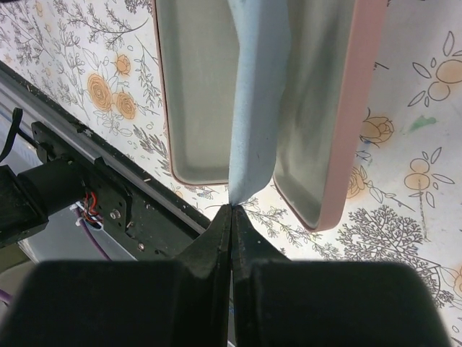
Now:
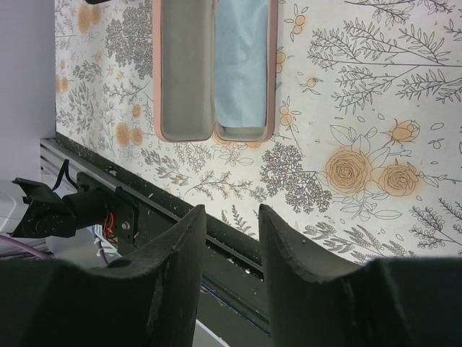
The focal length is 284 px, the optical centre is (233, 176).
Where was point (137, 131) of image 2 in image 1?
[126, 97]
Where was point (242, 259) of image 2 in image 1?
hidden
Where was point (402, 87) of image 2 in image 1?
out of view
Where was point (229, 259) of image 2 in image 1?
hidden
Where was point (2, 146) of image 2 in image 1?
out of view
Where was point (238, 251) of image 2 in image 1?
hidden
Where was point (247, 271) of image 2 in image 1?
hidden
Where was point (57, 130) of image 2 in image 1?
out of view
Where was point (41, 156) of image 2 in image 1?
out of view
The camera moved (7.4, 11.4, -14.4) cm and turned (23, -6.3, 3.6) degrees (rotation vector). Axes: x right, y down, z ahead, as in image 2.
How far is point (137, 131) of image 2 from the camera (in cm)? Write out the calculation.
In image 1: (126, 97)
Lens distortion: small
With the camera's turn undone = (126, 97) rotated by (-23, 6.3, -3.6) degrees = (162, 219)
Parallax in y = 219 - 131 = 88 px
Pixels from centre = 219 - 176 = 43 px
Depth = (focal length * move down - pixels from centre * move ahead) / parallax = (284 * 11.4 - 43 * (-14.4)) / 88 = (3237.6 - (-619.2)) / 88 = 3856.8 / 88 = 43.8 cm
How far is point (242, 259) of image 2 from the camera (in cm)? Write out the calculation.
In image 1: hidden, so can't triangulate
Depth by eye ≈ 35.8 cm
